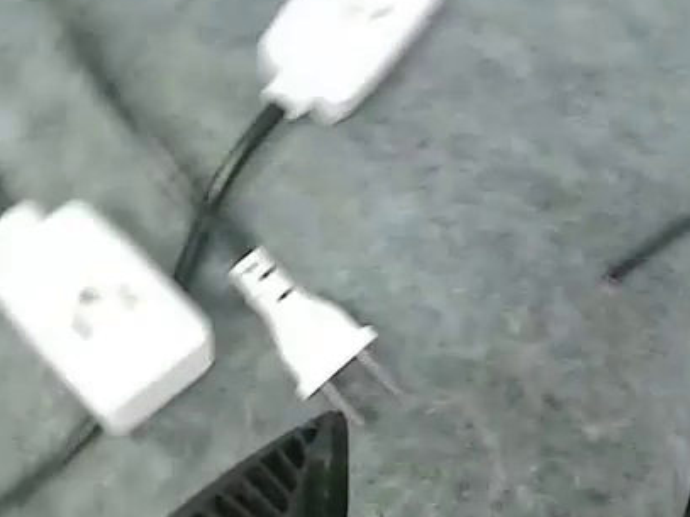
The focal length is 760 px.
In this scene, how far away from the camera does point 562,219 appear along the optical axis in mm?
236

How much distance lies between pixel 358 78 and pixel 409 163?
3.0 cm

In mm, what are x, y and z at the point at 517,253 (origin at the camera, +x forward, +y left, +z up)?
(230, -53, 2)

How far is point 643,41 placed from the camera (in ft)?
0.86

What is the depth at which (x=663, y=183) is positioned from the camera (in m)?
0.25

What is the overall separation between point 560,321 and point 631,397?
0.03m

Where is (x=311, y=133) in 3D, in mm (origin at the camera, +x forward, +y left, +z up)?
(228, 10, 37)

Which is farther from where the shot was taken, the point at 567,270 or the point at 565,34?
the point at 565,34

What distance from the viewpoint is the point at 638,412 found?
223 mm

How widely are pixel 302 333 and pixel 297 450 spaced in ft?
0.27

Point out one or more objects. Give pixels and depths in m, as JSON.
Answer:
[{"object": "square socket", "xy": [95, 316], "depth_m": 0.176}, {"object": "two-prong plug", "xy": [304, 331], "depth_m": 0.199}]

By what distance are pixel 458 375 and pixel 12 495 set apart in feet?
0.38

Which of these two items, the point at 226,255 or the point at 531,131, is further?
the point at 531,131

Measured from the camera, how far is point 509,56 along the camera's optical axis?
0.820ft

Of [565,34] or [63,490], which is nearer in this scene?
[63,490]

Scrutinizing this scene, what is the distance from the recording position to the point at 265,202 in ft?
0.72

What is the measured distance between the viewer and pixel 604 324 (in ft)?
0.75

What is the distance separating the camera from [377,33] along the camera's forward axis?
220 millimetres
